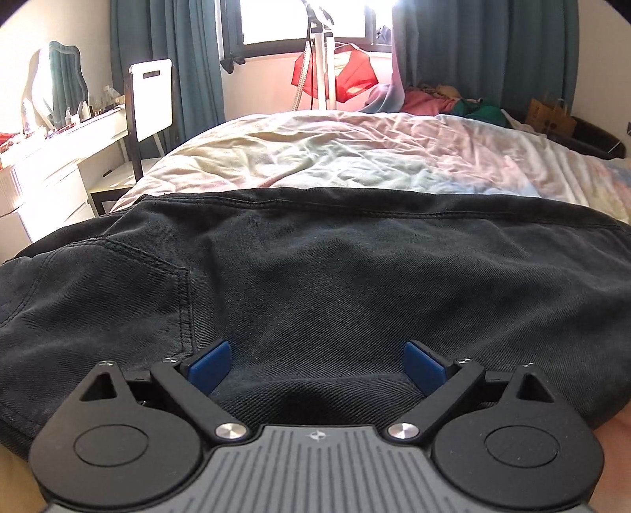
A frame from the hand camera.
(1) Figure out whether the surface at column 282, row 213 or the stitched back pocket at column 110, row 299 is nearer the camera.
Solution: stitched back pocket at column 110, row 299
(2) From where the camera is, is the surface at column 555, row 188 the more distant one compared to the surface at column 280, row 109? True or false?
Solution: false
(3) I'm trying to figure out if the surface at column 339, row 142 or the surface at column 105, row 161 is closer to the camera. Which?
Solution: surface at column 339, row 142
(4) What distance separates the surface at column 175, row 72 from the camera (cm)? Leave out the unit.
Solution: 127.1
